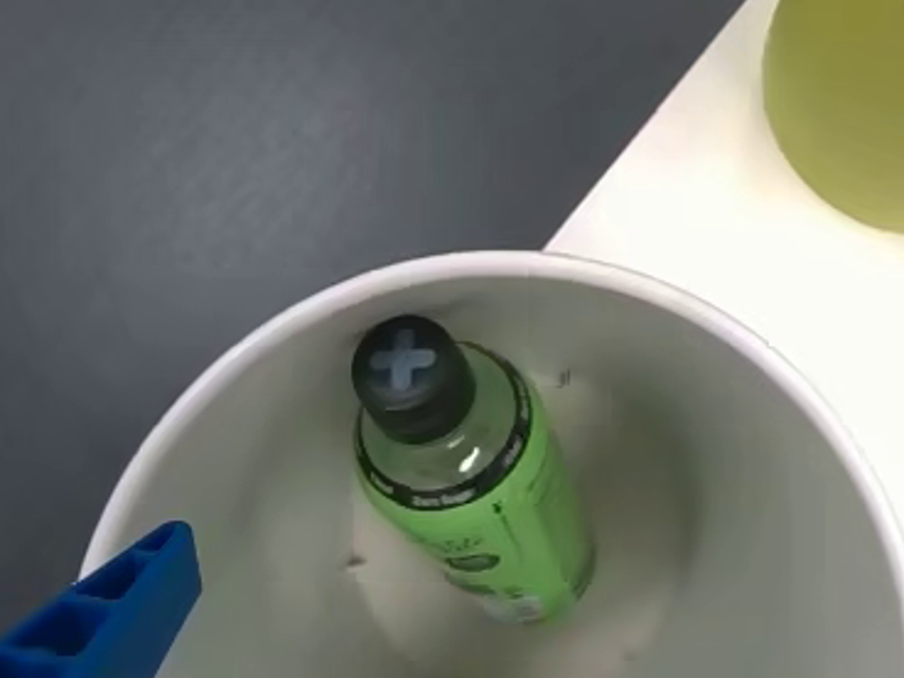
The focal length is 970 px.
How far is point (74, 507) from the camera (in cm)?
116.1
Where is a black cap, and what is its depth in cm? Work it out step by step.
Pixel: (409, 379)
Edges: (368, 335), (456, 423)
Apparent size = √((456 - 368)² + (423 - 335)²) = 124 px
True size ≈ 3.5 cm
Distance = focal length × true size / apparent size = 970 × 3.5 / 124 = 27.4 cm
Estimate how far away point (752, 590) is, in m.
0.35
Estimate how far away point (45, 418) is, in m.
1.17
